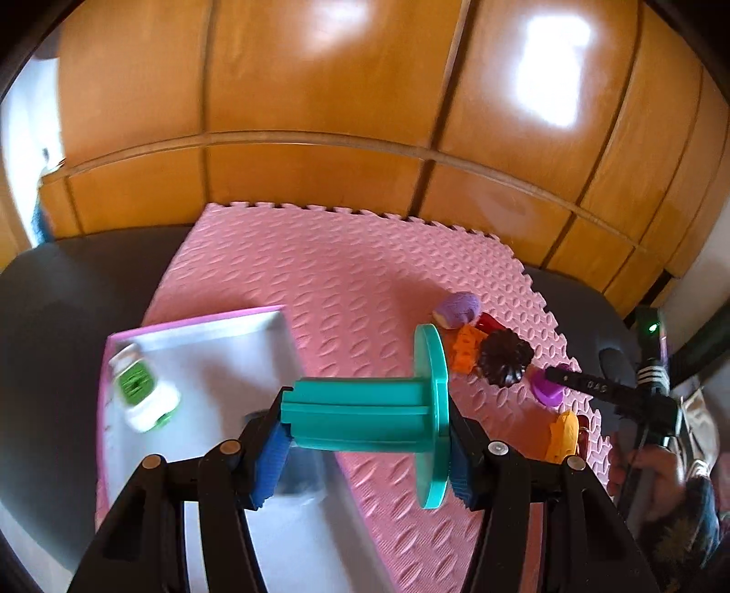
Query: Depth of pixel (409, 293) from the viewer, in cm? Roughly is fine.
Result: It's 36 centimetres away.
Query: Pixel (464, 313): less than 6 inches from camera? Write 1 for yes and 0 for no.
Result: 0
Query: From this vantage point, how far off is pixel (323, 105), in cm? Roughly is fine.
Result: About 33 centimetres from the camera.
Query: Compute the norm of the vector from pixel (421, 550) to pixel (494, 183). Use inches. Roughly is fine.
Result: Around 22 inches, point to point.
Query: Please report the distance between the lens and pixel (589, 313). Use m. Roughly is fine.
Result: Close to 0.48 metres.
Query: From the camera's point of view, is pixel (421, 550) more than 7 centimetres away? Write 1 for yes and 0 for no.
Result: 1
